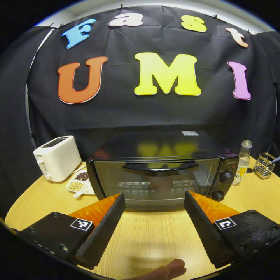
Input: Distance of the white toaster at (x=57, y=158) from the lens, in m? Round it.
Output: 0.39 metres
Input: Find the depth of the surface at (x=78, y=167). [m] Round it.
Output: 0.52 metres
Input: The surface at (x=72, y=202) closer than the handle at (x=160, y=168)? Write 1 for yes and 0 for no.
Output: 0
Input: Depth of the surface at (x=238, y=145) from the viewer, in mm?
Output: 565 millimetres
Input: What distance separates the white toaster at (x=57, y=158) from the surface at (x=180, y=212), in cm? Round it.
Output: 45 centimetres
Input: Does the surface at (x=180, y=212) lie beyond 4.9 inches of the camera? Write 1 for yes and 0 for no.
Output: 1
